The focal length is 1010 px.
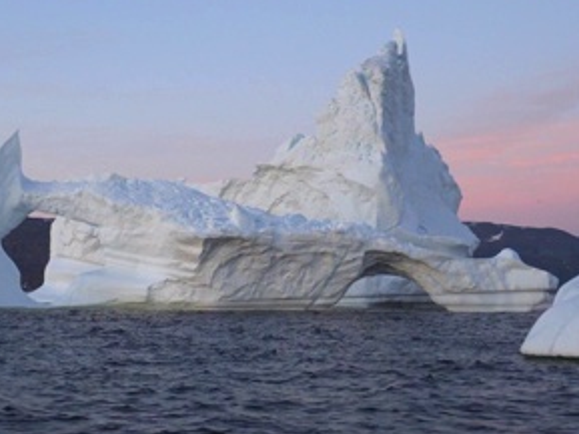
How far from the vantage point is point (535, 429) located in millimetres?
9646

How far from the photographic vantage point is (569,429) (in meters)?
9.59

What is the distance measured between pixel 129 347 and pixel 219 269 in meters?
14.9

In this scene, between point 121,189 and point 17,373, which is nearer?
point 17,373

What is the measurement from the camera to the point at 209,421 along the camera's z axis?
10.2m

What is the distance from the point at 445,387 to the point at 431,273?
2473 cm

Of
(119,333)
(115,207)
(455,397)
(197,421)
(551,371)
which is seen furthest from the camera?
(115,207)

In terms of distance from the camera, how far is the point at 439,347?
68.9 ft

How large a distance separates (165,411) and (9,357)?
7610 mm

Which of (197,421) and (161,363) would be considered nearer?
(197,421)

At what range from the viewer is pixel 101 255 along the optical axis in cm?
4253

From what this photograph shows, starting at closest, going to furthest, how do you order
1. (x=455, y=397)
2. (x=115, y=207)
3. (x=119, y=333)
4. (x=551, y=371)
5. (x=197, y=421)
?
(x=197, y=421) → (x=455, y=397) → (x=551, y=371) → (x=119, y=333) → (x=115, y=207)

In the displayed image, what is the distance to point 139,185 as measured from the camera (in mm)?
35975

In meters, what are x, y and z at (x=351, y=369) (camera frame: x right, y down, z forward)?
(0.96, 2.38, 15.98)

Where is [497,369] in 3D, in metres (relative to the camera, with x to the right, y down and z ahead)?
(3.11, 2.28, 15.51)

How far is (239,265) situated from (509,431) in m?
25.7

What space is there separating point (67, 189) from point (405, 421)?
27282 millimetres

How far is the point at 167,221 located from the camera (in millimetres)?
33703

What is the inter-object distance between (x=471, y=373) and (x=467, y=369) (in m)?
0.67

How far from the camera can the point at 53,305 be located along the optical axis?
130ft

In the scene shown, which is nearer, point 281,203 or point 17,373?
point 17,373

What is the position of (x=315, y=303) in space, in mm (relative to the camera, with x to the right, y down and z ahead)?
(940, 3181, 37648)

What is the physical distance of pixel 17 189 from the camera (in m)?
36.6
